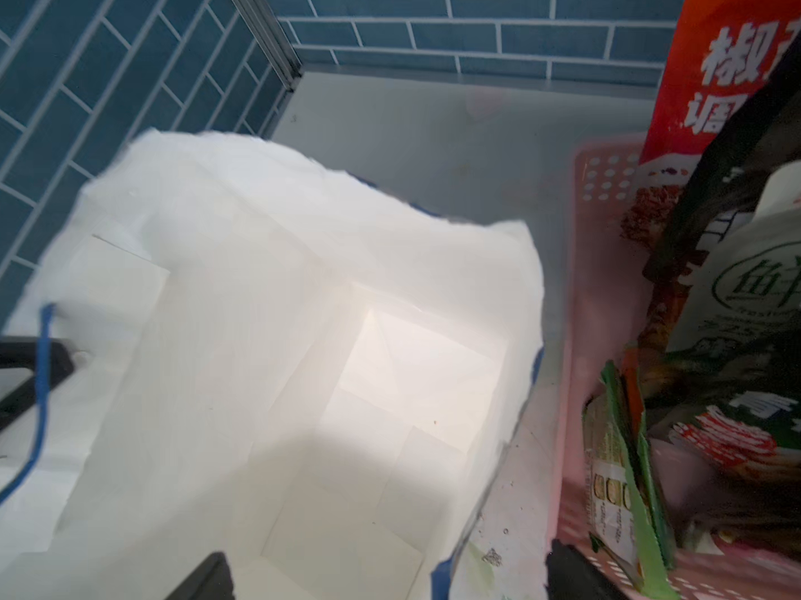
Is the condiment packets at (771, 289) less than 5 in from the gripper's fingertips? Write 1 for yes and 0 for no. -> 0
